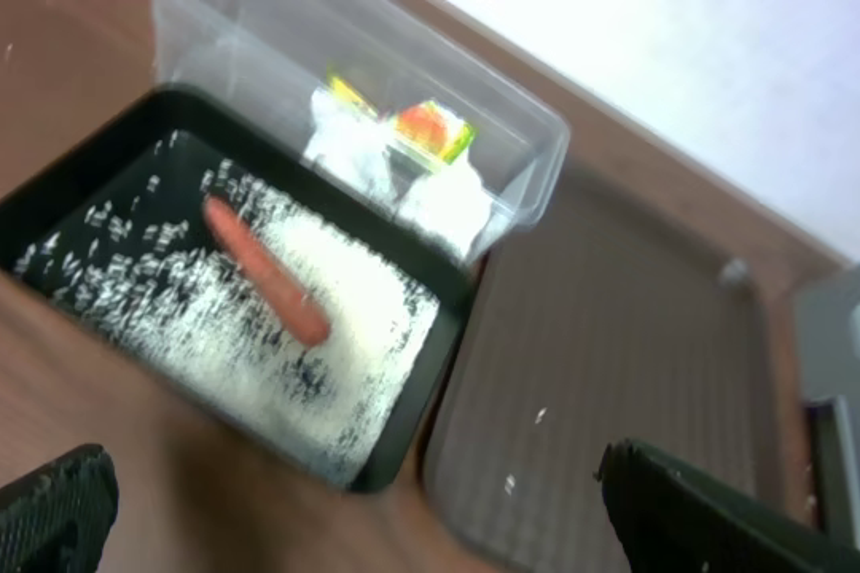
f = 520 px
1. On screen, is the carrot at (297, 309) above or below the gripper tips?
above
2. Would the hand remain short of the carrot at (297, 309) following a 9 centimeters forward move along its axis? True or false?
true
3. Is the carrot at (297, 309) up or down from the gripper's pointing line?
down
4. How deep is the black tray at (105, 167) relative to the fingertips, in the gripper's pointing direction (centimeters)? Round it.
28 centimeters
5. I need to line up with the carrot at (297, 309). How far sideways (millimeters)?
left: 38 millimeters
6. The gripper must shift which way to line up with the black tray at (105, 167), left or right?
left
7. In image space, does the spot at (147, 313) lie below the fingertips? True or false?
false
